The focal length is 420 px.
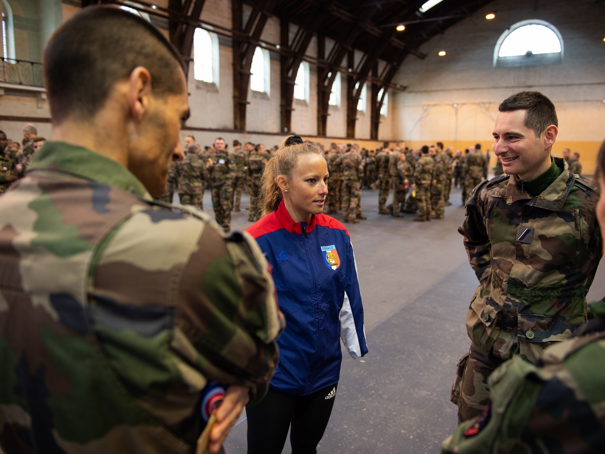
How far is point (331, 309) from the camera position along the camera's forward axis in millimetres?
1834

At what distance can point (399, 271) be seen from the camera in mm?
5908

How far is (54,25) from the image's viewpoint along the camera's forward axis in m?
11.3

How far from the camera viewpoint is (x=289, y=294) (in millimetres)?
1745

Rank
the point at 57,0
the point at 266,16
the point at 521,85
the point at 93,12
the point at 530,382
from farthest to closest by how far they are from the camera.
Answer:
the point at 521,85
the point at 266,16
the point at 57,0
the point at 93,12
the point at 530,382

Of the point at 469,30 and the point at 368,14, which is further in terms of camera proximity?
the point at 469,30

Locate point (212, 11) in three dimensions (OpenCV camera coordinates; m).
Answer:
(-3.19, -7.70, 15.11)

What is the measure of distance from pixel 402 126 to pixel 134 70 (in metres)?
28.1

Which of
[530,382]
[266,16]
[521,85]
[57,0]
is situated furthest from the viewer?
[521,85]

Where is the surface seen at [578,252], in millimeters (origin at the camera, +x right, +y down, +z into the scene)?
(1167, 109, 1737)

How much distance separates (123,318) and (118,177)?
29 centimetres

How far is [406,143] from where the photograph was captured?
27.2m

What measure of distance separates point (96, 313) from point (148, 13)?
14361mm

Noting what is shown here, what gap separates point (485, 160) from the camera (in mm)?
12683

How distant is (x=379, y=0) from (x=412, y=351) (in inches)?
722

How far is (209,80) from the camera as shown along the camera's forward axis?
15863 mm

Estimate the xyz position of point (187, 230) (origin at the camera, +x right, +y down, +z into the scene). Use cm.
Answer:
(-21, 1, 76)

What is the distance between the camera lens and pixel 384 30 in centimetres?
2145

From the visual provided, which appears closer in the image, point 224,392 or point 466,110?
point 224,392

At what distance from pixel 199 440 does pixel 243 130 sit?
54.9 feet

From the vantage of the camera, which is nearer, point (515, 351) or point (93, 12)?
point (93, 12)

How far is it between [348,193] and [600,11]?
1986 cm

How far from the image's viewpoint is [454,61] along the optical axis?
24.5 meters
